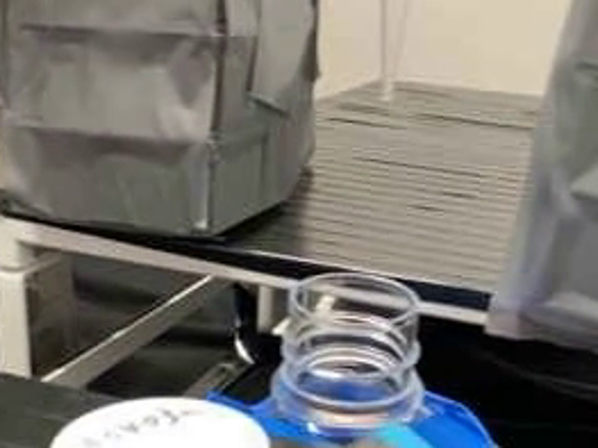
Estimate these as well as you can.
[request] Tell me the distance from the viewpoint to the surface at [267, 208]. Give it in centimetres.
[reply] about 41.1 cm
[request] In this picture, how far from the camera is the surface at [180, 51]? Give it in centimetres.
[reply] about 35.4 cm
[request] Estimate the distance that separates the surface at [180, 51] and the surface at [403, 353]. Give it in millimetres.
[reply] about 152 mm
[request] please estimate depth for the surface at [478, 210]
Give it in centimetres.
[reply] about 44.3 cm
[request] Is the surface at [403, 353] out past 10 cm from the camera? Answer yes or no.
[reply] yes
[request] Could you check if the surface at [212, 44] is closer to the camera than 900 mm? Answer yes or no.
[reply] yes
